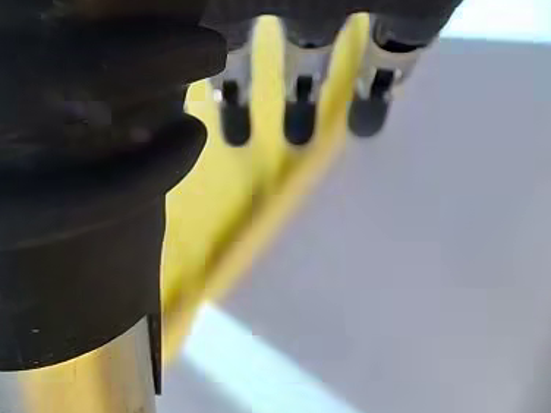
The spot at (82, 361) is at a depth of 0.07 m.
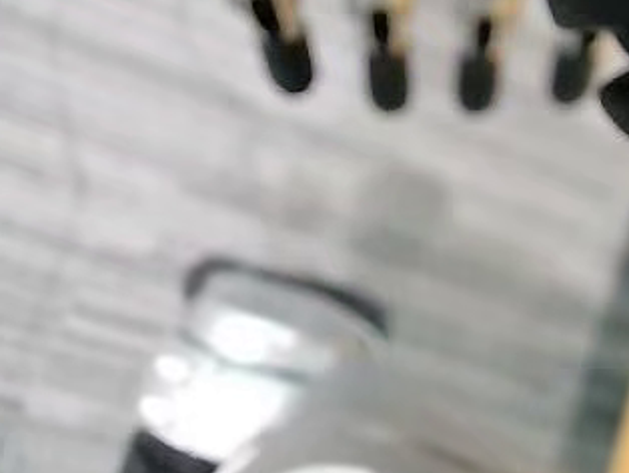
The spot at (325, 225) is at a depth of 0.58 m.
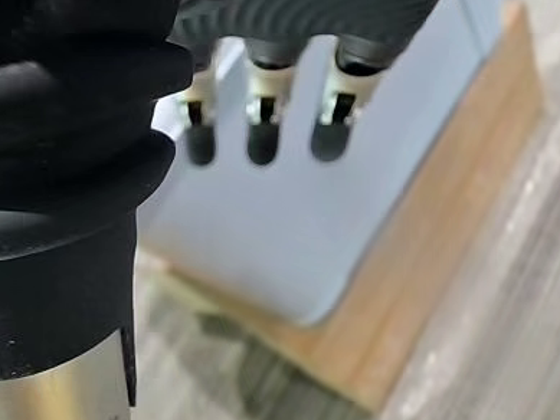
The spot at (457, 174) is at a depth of 0.50 m.
